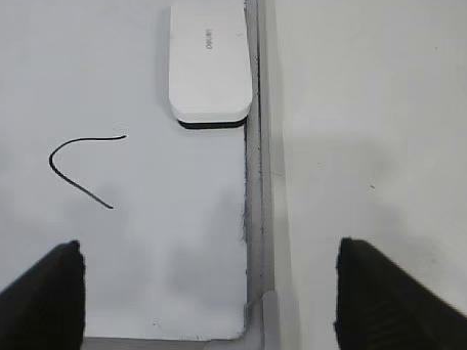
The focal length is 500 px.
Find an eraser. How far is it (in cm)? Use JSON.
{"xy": [209, 60], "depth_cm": 40.4}
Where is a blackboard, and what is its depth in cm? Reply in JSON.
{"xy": [7, 54], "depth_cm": 42.2}
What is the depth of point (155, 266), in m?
0.315
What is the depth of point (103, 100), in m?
0.393
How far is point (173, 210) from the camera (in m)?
0.334
